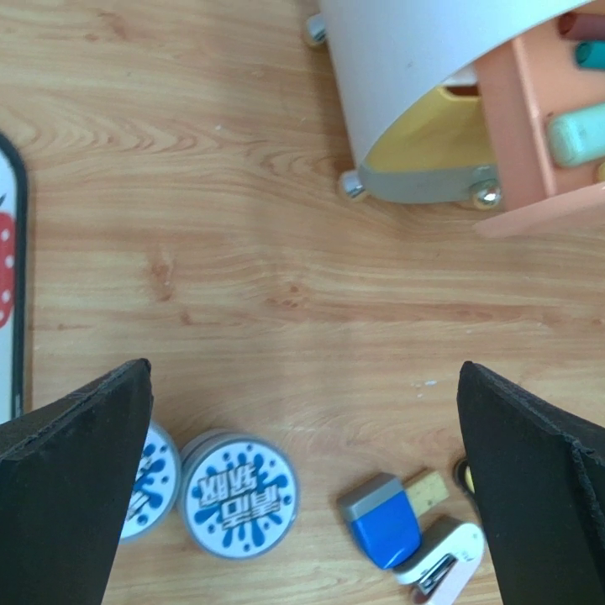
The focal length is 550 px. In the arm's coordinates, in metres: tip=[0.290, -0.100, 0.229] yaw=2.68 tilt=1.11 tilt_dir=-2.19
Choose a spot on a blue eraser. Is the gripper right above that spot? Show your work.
Blue eraser: pixel (384, 520)
Going straight down, the gripper lands at: (199, 403)
Error right in the image ≈ 0.122 m
Error up in the image ≈ -0.074 m
Image right, in the arm's axes = (cos(yaw), sin(yaw)) = (cos(2.68), sin(2.68)) = (-0.895, 0.445)
Image up, in the arm's axes = (-sin(yaw), cos(yaw)) = (-0.445, -0.895)
Move = error right * image right + error up * image up = 0.122 * (-0.895, 0.445) + (-0.074) * (-0.445, -0.895) = (-0.076, 0.121) m
Target = tip + move = (0.290, -0.100) + (-0.076, 0.121) = (0.214, 0.021) m
Distance to move = sqrt((-0.076)^2 + 0.121^2) = 0.143 m
Lined up (within 0.02 m)? 0.143 >= 0.02, so no
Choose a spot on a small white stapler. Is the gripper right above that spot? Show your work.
Small white stapler: pixel (440, 566)
Going straight down, the gripper lands at: (199, 403)
Error right in the image ≈ 0.165 m
Error up in the image ≈ -0.107 m
Image right, in the arm's axes = (cos(yaw), sin(yaw)) = (cos(2.68), sin(2.68)) = (-0.895, 0.445)
Image up, in the arm's axes = (-sin(yaw), cos(yaw)) = (-0.445, -0.895)
Move = error right * image right + error up * image up = 0.165 * (-0.895, 0.445) + (-0.107) * (-0.445, -0.895) = (-0.100, 0.169) m
Target = tip + move = (0.290, -0.100) + (-0.100, 0.169) = (0.190, 0.069) m
Distance to move = sqrt((-0.100)^2 + 0.169^2) = 0.196 m
Lined up (within 0.02 m)? 0.196 >= 0.02, so no
